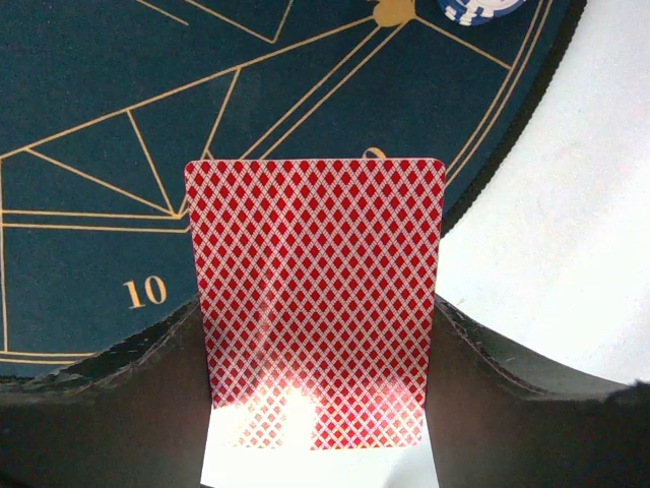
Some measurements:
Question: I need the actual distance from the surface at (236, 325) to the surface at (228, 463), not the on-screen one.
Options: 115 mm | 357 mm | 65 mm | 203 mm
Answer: 203 mm

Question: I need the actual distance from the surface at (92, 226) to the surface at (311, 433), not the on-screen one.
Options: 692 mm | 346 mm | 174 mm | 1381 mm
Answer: 174 mm

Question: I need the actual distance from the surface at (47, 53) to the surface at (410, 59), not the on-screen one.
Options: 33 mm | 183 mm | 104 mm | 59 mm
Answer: 183 mm

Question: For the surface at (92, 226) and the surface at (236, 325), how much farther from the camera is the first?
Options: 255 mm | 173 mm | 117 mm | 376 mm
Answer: 117 mm

